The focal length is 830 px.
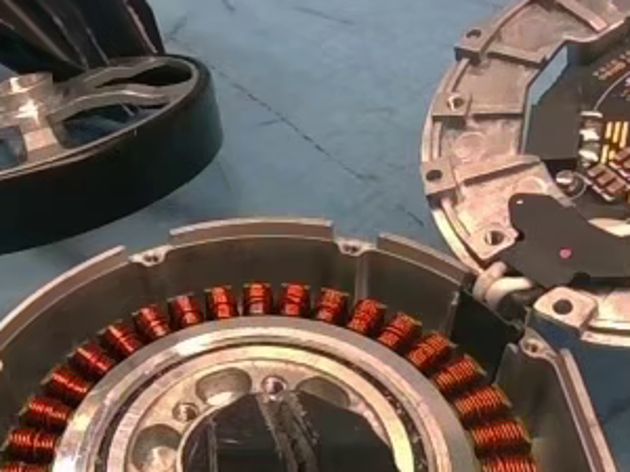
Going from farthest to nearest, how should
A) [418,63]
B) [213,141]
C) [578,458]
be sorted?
[418,63], [213,141], [578,458]

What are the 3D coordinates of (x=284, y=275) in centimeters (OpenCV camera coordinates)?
(-0.5, 0.8, 15.3)

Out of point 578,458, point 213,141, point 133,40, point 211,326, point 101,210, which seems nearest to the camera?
point 578,458

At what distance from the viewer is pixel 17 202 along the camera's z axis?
15.5cm

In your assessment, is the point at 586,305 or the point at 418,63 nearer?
the point at 586,305

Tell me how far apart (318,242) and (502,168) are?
1.36 inches

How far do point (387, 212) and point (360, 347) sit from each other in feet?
0.244

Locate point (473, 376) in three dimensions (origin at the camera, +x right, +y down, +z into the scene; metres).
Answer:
(0.025, 0.023, 0.136)

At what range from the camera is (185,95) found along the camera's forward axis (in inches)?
7.11

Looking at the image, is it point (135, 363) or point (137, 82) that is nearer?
point (135, 363)

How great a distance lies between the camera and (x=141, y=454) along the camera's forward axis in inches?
4.85

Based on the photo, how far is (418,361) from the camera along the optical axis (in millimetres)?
137

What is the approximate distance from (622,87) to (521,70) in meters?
0.018

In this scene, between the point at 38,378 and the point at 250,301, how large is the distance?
3.9cm

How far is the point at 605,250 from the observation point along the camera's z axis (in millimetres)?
138

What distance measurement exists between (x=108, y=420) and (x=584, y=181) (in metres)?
0.092

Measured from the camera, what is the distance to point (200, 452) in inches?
3.11

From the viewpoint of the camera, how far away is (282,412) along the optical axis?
0.093m

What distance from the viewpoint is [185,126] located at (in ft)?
0.576

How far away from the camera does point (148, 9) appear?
0.740 feet

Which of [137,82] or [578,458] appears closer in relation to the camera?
[578,458]

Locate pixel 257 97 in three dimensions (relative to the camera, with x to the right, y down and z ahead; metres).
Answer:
(-0.017, -0.040, 0.248)

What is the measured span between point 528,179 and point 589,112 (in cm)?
2.0
